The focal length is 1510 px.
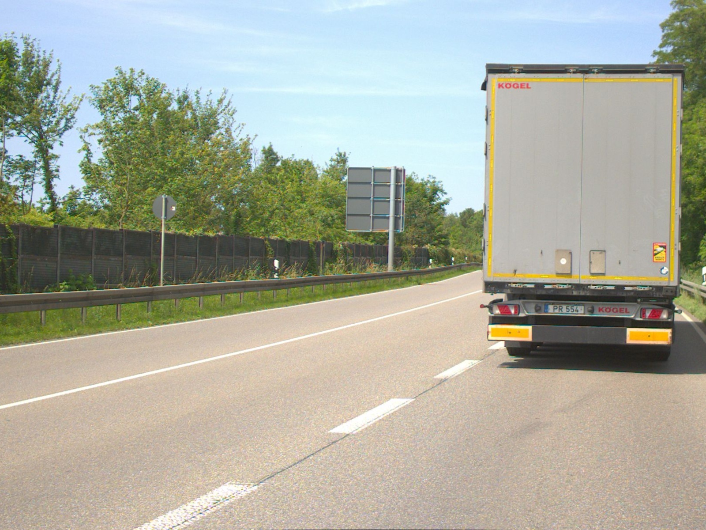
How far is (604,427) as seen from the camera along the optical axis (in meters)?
13.6

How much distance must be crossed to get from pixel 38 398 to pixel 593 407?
5.77 m

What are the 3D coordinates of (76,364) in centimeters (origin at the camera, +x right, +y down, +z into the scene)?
(-376, 134, 2058)

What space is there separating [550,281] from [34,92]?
34408 millimetres

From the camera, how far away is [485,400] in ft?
52.2

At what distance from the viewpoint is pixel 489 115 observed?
19.2 m

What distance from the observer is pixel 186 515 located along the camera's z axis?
345 inches

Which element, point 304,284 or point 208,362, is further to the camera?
point 304,284

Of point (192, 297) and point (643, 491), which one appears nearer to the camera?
point (643, 491)

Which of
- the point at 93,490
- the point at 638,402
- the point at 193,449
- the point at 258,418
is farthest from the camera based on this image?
the point at 638,402

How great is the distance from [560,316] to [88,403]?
6802 millimetres

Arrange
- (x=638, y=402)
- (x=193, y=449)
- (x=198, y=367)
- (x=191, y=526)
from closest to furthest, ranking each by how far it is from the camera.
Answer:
(x=191, y=526)
(x=193, y=449)
(x=638, y=402)
(x=198, y=367)

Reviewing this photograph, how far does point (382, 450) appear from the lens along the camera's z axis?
11711 mm

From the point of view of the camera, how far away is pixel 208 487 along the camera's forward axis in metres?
9.82

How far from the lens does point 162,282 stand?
1465 inches

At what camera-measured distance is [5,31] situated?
4625 centimetres

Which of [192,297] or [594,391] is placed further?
[192,297]

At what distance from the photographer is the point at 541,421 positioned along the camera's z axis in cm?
1396

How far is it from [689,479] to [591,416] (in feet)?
12.8

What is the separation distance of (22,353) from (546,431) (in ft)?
37.0

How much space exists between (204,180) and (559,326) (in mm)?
25770

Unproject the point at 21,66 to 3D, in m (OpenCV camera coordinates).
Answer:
(-10.03, -5.95, 45.85)

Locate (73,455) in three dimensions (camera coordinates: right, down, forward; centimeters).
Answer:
(-209, 142, 1136)
